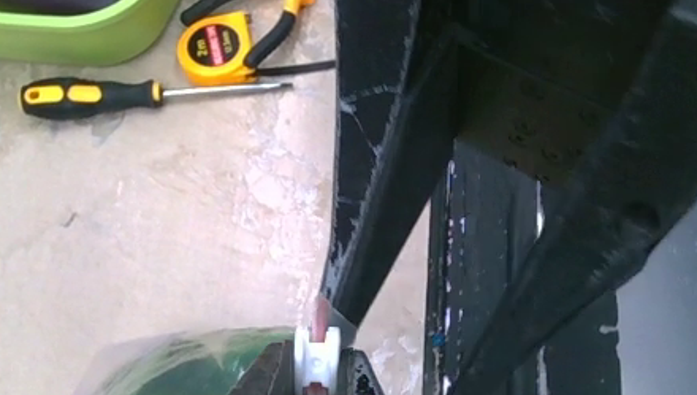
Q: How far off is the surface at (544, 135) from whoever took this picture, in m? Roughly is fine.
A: It's about 0.17 m away.
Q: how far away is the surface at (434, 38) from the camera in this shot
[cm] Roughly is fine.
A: Maybe 14 cm.
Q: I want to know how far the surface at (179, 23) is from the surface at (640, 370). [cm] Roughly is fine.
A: 42 cm
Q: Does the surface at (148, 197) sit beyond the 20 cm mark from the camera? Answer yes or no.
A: Yes
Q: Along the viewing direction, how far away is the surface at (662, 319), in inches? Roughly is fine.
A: I'd say 17 in.
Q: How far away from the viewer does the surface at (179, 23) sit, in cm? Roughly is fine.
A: It's roughly 55 cm from the lens.
